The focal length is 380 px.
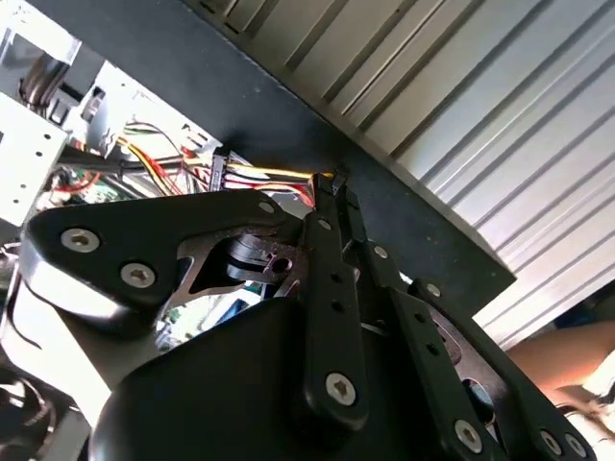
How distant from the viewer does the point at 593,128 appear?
34.1 cm

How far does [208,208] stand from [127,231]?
24 millimetres

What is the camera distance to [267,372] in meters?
0.069

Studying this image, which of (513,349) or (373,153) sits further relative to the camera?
(513,349)

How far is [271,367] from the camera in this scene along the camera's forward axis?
0.070m

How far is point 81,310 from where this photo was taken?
0.067m

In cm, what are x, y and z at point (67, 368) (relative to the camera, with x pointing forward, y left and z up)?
(6.9, 4.4, -2.6)

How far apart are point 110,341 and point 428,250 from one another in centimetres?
15.3

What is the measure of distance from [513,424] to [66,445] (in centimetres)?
44.4

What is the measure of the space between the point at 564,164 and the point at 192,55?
36.1cm

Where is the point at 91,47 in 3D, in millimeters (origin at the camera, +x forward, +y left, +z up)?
(139, 80, 67)

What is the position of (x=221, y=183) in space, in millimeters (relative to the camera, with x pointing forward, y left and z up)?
(161, 36, 19)

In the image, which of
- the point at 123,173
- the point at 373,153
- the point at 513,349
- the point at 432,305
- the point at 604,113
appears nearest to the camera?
the point at 432,305

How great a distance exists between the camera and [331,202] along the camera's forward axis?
0.139 meters

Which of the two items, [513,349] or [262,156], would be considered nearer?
[262,156]

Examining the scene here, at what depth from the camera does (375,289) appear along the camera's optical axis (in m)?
0.109

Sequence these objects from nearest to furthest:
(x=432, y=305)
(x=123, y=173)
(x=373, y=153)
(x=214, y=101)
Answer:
(x=432, y=305), (x=214, y=101), (x=373, y=153), (x=123, y=173)

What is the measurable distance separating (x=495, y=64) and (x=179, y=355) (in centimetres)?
34.4

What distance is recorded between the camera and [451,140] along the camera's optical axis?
34.4 cm

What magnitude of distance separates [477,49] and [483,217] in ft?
0.528

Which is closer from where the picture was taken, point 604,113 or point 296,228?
point 296,228

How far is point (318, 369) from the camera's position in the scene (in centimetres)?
6.5

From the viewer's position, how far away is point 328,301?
0.083m
